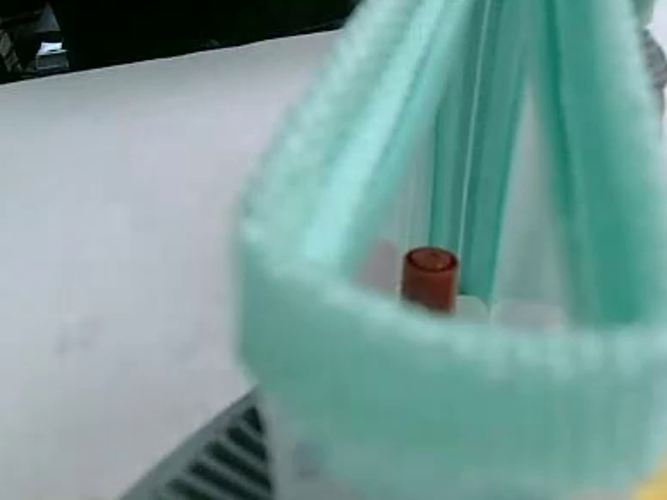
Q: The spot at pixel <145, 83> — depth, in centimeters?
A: 46.6 cm
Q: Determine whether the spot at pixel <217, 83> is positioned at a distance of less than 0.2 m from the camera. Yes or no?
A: no
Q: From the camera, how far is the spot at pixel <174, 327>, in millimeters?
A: 332 mm
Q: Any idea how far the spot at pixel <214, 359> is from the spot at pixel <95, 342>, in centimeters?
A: 5.1 cm
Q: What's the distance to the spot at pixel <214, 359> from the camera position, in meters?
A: 0.317 m
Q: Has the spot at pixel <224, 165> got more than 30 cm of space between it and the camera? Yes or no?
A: yes
